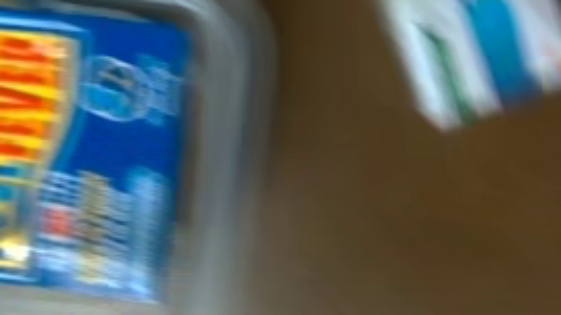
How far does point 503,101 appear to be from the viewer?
0.25 meters

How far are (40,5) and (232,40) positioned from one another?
0.244 feet

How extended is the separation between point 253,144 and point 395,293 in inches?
3.32

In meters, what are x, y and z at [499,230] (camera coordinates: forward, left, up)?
(0.284, -0.085, -0.029)

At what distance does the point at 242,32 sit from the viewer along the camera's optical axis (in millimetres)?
265

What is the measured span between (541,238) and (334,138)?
91 mm

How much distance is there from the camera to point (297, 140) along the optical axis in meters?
0.27

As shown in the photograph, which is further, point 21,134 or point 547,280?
point 547,280

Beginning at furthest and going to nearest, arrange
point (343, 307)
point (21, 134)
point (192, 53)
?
point (343, 307) → point (192, 53) → point (21, 134)

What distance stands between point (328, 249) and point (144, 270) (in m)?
0.07

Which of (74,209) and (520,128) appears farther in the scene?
(520,128)

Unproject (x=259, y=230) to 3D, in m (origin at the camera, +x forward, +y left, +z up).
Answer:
(0.279, 0.010, -0.030)

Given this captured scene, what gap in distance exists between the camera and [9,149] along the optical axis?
0.24 m

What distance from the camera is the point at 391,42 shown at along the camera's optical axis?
0.882 ft

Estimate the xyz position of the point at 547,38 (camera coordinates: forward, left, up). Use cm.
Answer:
(24.4, -8.8, 4.0)

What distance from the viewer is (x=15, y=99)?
236mm

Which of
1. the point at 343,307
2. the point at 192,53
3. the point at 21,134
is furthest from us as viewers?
the point at 343,307

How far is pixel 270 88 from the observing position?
269 mm

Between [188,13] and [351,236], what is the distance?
11.0 centimetres

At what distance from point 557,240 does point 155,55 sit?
0.570 feet

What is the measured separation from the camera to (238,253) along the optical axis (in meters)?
0.28

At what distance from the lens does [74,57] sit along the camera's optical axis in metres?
0.23

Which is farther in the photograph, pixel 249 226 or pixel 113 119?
pixel 249 226
